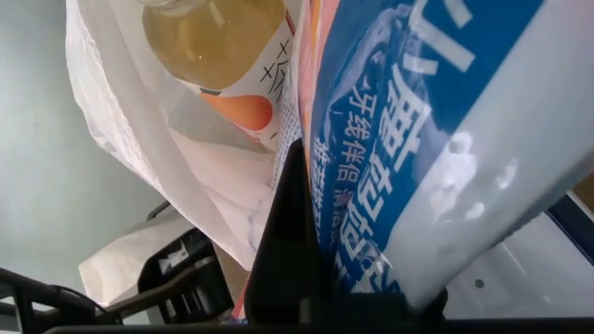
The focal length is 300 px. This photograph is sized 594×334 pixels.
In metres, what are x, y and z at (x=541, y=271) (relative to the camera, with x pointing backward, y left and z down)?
(-0.130, -0.107, 0.046)

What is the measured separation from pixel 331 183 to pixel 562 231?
125 millimetres

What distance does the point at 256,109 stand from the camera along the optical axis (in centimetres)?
13.3

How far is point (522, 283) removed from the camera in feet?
0.431

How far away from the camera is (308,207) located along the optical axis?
81mm

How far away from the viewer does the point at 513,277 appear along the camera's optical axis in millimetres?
133

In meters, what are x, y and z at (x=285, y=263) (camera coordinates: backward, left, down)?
(-0.072, 0.002, 0.023)

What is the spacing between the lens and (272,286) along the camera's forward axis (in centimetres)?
6.8

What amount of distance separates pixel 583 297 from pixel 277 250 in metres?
0.136

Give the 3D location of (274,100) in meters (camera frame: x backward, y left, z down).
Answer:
(-0.129, 0.009, -0.028)

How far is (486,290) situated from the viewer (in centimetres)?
13.5

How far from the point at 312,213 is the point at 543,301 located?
0.121 m

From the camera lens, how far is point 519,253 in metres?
0.134

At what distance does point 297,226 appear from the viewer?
0.261 feet

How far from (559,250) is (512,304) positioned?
3.1 cm

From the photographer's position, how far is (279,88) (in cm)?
12.7
